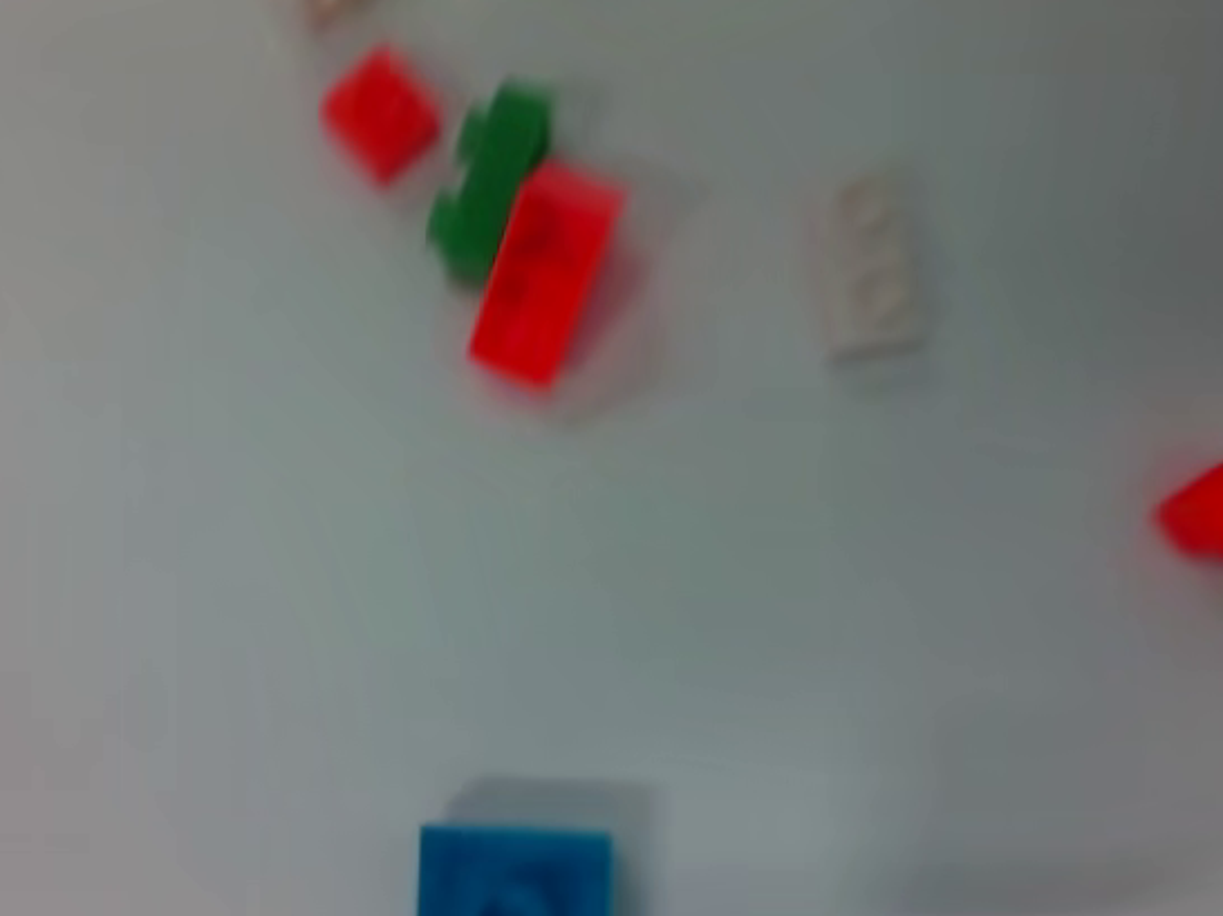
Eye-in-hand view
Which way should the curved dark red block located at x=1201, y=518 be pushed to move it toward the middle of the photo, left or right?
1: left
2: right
1
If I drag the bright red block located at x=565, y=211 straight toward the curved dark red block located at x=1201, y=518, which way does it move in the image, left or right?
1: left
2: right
2
